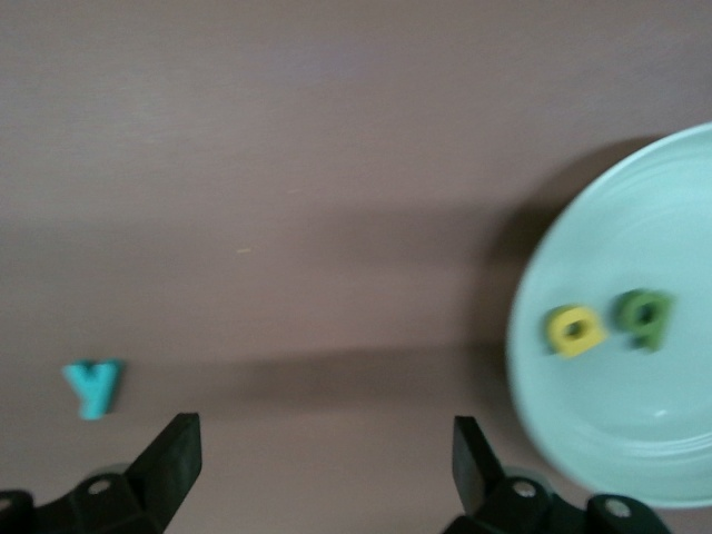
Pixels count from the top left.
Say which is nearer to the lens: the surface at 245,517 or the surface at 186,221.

the surface at 186,221

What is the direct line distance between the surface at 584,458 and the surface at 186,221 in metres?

about 0.245 meters

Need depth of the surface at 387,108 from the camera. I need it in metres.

about 0.206 meters

